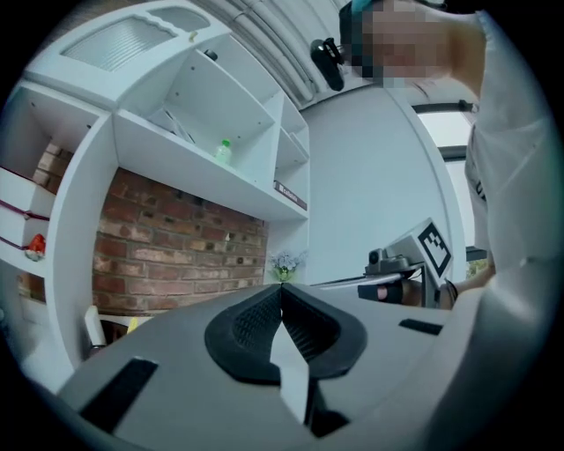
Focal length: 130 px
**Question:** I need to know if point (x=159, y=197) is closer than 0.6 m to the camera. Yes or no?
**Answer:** yes

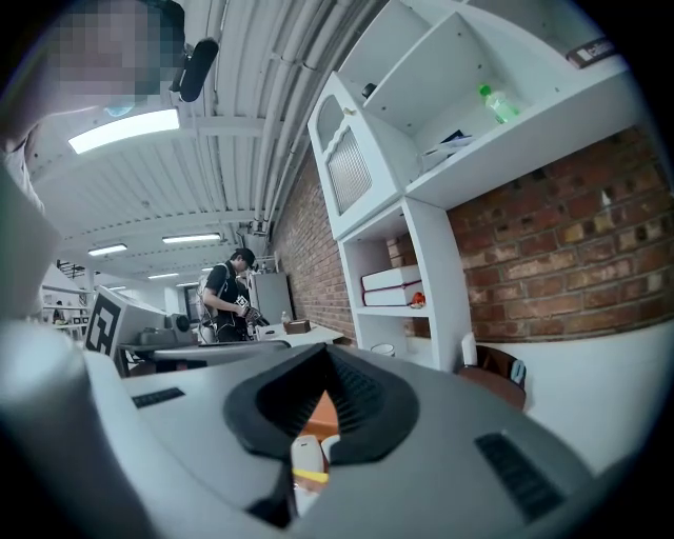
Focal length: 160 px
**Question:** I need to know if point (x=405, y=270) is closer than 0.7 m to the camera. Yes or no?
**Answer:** yes

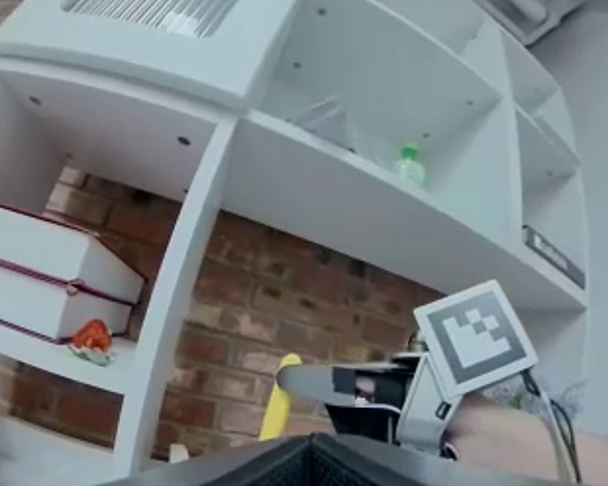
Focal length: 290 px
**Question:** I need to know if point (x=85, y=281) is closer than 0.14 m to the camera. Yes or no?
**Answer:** no

